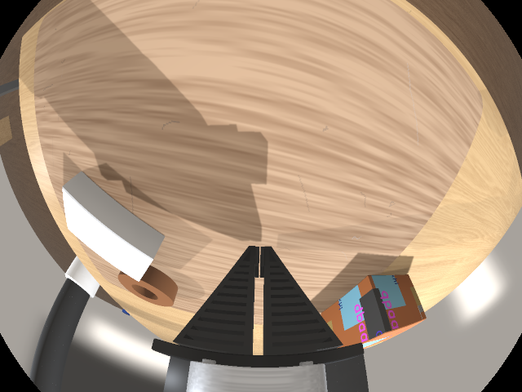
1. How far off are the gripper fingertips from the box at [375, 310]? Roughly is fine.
about 5 inches
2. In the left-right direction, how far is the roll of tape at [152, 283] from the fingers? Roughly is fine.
4 inches left
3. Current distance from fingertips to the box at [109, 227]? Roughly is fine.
about 4 inches
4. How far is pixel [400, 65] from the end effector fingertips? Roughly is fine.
about 5 inches
